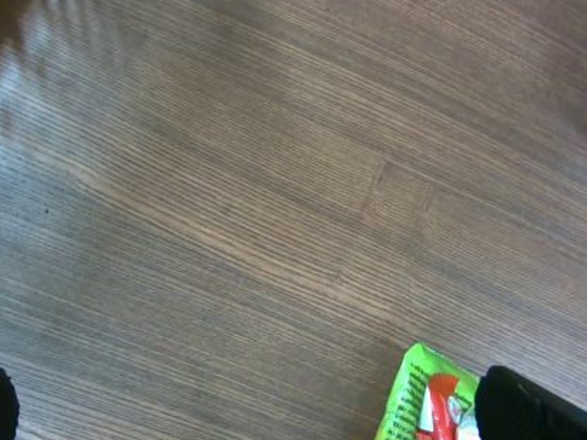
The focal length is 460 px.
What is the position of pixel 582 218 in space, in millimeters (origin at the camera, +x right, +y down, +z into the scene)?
(195, -1, 332)

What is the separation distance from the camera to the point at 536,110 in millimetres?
335

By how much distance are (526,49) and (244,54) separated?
20.2 cm

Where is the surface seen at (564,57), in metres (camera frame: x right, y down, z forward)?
(0.192, -0.115, 0.348)

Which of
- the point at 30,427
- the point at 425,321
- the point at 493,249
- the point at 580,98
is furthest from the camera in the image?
the point at 580,98

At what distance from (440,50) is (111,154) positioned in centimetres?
22.5

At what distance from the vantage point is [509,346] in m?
0.30

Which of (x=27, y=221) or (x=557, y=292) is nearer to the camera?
(x=27, y=221)

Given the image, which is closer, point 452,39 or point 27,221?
point 27,221

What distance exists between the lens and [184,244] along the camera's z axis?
0.26 metres

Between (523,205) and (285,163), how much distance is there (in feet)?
0.54

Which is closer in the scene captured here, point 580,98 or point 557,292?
point 557,292

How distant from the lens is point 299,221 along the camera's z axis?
27.7 centimetres

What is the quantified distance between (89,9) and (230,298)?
186mm

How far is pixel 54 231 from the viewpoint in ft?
0.78

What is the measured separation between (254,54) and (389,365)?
8.05 inches

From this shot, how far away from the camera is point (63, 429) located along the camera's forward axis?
0.23m

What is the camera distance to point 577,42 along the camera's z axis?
0.35 metres

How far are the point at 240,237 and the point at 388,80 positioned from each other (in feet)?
0.47

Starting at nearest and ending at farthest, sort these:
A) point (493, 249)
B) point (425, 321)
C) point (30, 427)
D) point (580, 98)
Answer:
point (30, 427), point (425, 321), point (493, 249), point (580, 98)

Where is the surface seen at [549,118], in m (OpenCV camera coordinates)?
(0.176, -0.070, 0.337)

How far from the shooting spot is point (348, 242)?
0.28 m

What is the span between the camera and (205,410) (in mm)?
246
